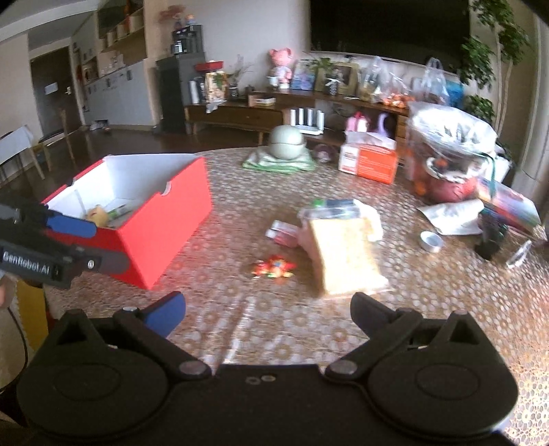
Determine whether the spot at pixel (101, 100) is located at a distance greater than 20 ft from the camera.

no

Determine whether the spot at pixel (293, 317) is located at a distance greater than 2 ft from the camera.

no

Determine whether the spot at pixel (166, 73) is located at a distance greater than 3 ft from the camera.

yes

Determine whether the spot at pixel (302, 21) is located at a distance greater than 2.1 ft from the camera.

yes

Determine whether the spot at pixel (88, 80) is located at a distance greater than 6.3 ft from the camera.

yes

